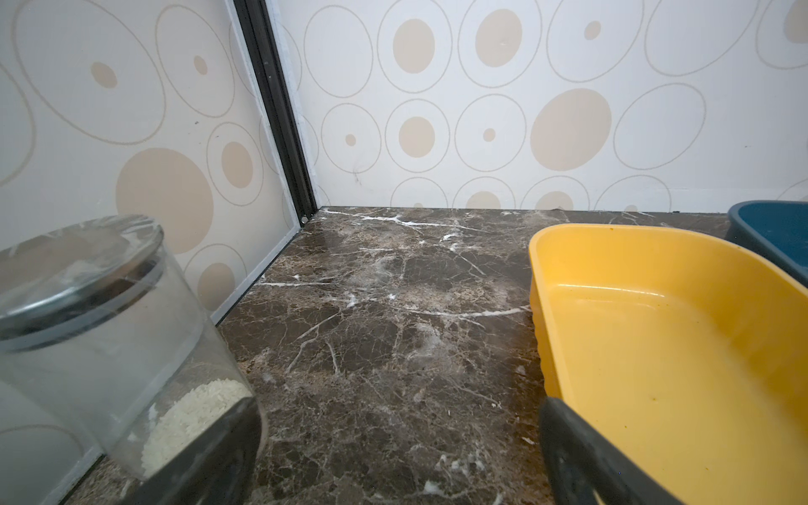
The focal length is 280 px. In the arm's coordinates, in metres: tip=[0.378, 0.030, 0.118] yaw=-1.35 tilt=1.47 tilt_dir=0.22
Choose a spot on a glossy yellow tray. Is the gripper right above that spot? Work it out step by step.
Glossy yellow tray: at (671, 321)
Spot straight below the gripper: below the picture
Offset right in the picture ≈ 0.232 m
Offset up in the picture ≈ 0.120 m
Picture right, in the arm's axes = (cos(yaw), sin(yaw)) = (cos(-1.35), sin(-1.35)) = (0.219, -0.976)
Picture up, in the arm's axes = (-sin(yaw), cos(yaw)) = (0.976, 0.219)
Move = offset right * picture right + offset up * picture up = 0.232 * (0.219, -0.976) + 0.120 * (0.976, 0.219) = (0.168, -0.200) m
New position = tip + move = (0.378, 0.030) + (0.168, -0.200) = (0.546, -0.170) m
Length of the move = sqrt(0.168^2 + (-0.200)^2) = 0.261 m
Lined up (within 0.02 m)? 0.261 >= 0.02, so no
